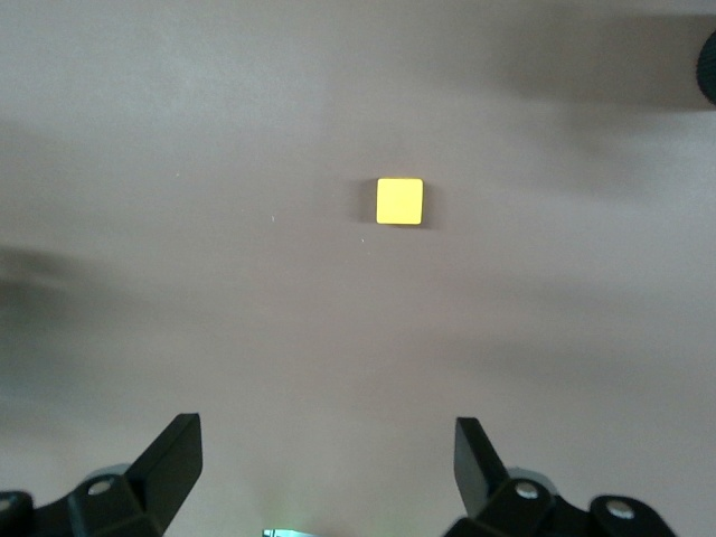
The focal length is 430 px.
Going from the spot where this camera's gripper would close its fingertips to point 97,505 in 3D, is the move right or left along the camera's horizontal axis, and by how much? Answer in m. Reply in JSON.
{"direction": "left", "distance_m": 0.051}

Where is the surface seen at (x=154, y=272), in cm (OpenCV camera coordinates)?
(-27.4, 0.3, 57.4)

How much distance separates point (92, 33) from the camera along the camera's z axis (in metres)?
0.507

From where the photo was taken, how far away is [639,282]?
53.5cm

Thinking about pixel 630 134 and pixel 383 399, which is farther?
pixel 383 399

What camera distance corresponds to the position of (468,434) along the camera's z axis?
0.133 m

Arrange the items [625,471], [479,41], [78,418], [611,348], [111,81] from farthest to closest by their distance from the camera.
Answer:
[78,418] → [625,471] → [611,348] → [111,81] → [479,41]

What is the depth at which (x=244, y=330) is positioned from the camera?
1.919ft

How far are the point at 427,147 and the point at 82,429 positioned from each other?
639mm

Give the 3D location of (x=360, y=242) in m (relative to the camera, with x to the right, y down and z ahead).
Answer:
(0.000, -0.035, 0.546)

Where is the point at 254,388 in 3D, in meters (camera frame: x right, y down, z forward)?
(-0.149, 0.166, 0.605)

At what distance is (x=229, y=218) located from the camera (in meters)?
0.550

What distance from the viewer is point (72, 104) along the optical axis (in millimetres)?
529

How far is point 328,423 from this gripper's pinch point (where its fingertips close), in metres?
0.475

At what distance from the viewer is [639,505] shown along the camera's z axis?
97 millimetres

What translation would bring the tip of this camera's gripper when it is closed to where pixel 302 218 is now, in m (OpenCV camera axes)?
(-0.062, -0.124, 0.380)

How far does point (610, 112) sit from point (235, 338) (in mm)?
541

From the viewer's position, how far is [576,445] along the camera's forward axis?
0.593m

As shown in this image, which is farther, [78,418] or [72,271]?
[78,418]

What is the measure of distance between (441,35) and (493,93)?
0.289 ft

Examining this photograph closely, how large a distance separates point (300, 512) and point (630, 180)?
2.107 feet

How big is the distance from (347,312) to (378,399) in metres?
0.133

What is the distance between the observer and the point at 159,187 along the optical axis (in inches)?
21.49

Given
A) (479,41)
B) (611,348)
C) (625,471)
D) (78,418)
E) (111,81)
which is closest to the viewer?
(479,41)

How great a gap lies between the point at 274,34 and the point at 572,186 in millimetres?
391

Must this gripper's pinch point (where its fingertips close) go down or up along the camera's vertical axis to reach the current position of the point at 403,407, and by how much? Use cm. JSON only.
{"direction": "down", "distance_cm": 13.0}
